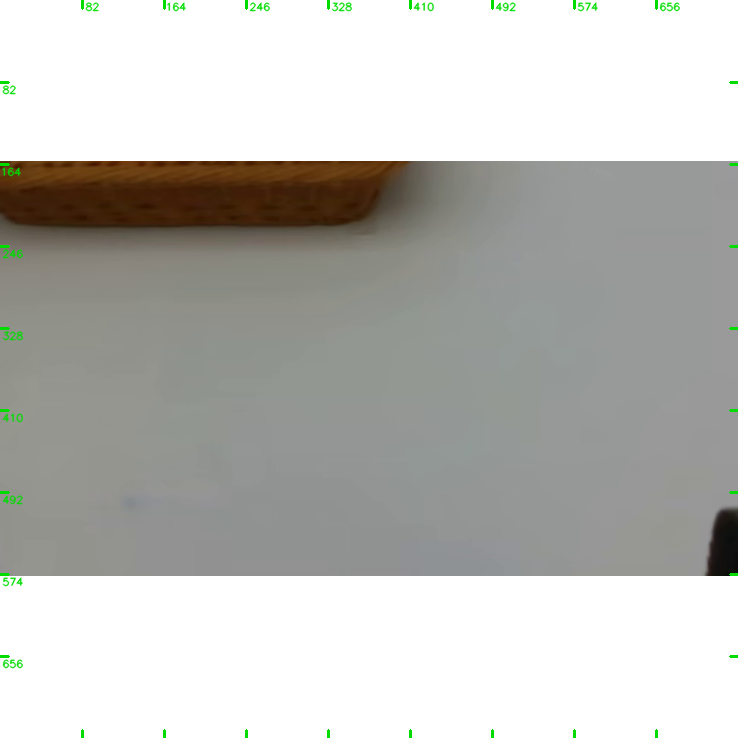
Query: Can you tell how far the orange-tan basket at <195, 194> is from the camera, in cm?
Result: 51.9 centimeters
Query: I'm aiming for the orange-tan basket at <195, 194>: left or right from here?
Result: Left
